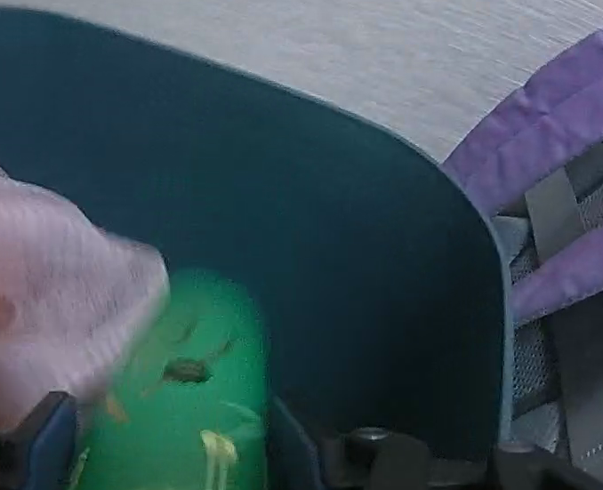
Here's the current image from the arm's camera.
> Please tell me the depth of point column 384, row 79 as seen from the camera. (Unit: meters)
0.489 meters.
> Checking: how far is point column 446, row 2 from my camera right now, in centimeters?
44.2 centimeters.
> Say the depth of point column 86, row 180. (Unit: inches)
10.3 inches.
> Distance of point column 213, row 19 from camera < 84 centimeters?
Yes.
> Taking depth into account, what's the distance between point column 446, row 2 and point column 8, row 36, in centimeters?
32.0 centimeters.
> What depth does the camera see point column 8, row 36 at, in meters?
0.223 meters.
